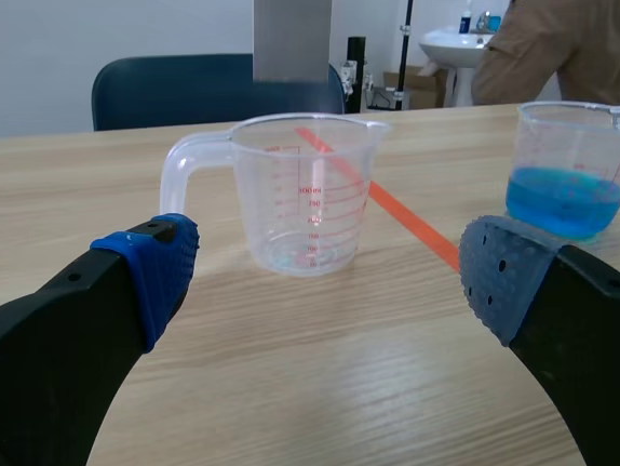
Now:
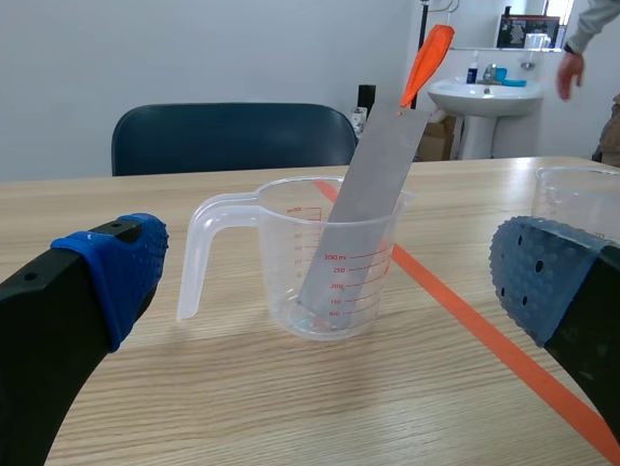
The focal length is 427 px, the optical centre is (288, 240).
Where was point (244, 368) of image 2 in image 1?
[225, 304]
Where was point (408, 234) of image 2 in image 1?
[392, 178]
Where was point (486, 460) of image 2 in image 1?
[458, 377]
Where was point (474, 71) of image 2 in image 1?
[467, 20]
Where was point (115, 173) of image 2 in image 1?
[96, 128]
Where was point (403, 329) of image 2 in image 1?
[383, 265]
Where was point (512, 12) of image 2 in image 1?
out of view
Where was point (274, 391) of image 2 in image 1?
[255, 324]
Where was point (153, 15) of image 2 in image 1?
out of view
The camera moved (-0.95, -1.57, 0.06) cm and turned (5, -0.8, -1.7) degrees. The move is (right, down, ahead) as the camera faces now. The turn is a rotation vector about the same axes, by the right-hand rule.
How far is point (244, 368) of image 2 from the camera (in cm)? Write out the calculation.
In image 1: (225, 304)
Lens distortion: small
With the camera's turn undone = (225, 304) rotated by (-5, 0.8, 1.7) degrees = (228, 341)
Shift in y = 341 - 368 = -27 px
Pixels from centre = 341 - 240 = 101 px
Depth = (focal length * move down - pixels from centre * move ahead) / shift = (427 * (-1.57) - 101 * 0.06) / (-27) = (-670.39 - 6.06) / (-27) = -676.45 / (-27) = 25.1 cm
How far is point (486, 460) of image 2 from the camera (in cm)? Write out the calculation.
In image 1: (458, 377)
Lens distortion: small
With the camera's turn undone = (458, 377) rotated by (-5, 0.8, 1.7) degrees = (466, 426)
Shift in y = 426 - 460 = -34 px
Pixels from centre = 426 - 240 = 186 px
Depth = (focal length * move down - pixels from centre * move ahead) / shift = (427 * (-1.57) - 186 * 0.06) / (-34) = (-670.39 - 11.16) / (-34) = -681.55 / (-34) = 20.0 cm
